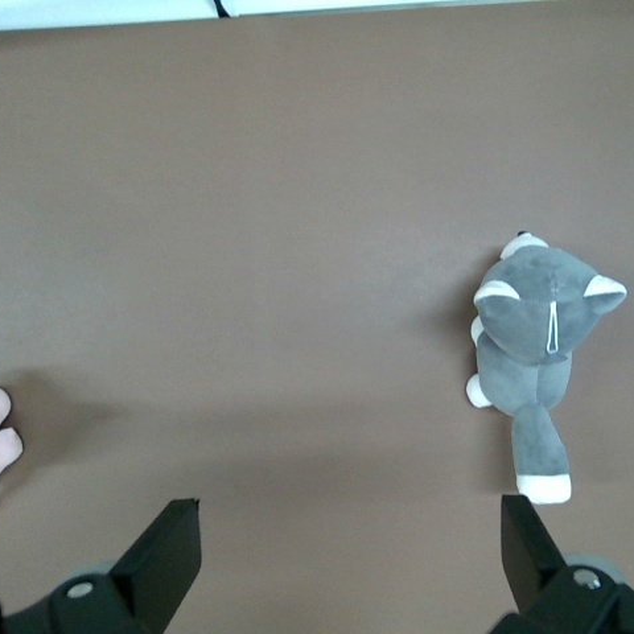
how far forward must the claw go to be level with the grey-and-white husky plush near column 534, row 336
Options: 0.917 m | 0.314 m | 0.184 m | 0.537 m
0.314 m
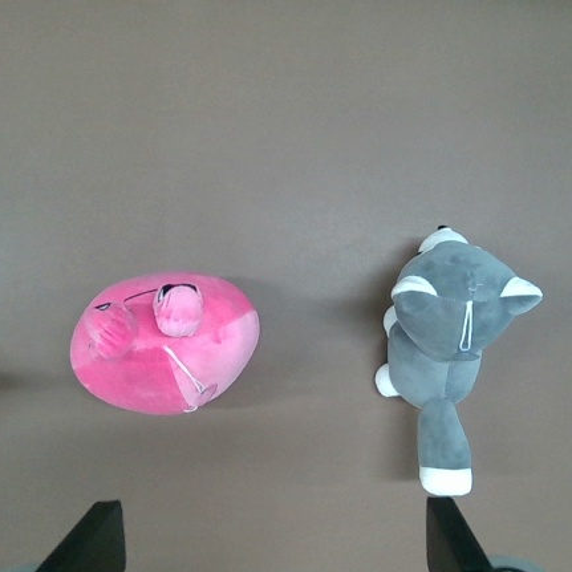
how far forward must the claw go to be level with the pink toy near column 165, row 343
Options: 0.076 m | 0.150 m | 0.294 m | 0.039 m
0.294 m
